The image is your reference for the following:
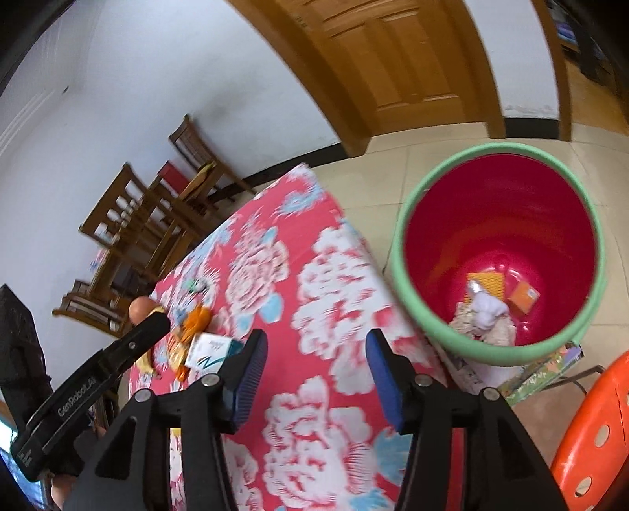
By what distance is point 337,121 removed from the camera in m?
1.196

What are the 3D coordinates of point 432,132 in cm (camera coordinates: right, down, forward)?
(68.7, -82.6, 112.2)

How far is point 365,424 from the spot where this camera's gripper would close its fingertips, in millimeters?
81

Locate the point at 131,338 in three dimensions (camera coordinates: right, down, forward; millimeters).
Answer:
(-125, 44, 125)

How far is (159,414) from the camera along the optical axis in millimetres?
60

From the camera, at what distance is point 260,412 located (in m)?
0.196

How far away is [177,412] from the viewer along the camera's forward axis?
0.208 feet

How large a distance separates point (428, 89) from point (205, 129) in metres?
1.599

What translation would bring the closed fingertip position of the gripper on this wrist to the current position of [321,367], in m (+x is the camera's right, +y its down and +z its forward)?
(0.004, 0.042, 0.062)

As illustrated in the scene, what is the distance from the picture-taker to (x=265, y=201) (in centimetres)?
42.1

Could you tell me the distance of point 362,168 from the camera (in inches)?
51.02

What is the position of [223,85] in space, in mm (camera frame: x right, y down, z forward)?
(-593, -1212, 1123)

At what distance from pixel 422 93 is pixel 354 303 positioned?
143.3 centimetres

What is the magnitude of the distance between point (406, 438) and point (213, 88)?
1844mm

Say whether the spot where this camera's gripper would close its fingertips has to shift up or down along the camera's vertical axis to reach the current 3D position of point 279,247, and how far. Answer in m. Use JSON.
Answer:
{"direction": "up", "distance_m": 0.071}

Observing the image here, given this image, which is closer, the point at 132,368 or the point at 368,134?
the point at 132,368

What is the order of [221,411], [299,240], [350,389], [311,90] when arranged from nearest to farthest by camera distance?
1. [221,411]
2. [350,389]
3. [299,240]
4. [311,90]

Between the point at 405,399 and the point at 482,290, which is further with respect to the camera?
the point at 482,290

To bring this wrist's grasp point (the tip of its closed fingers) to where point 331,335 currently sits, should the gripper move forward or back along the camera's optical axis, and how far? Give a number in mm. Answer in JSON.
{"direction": "forward", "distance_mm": 74}

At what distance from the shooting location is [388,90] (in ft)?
3.496

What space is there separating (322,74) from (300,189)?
46.35 inches

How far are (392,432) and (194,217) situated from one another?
153.8 centimetres

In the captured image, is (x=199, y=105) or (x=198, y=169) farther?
(x=198, y=169)

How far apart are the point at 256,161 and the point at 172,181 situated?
3.155 feet

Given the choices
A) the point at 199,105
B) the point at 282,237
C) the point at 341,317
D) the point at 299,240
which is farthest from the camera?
the point at 199,105

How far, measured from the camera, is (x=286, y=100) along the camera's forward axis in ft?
3.827

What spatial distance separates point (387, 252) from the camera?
3.004 feet
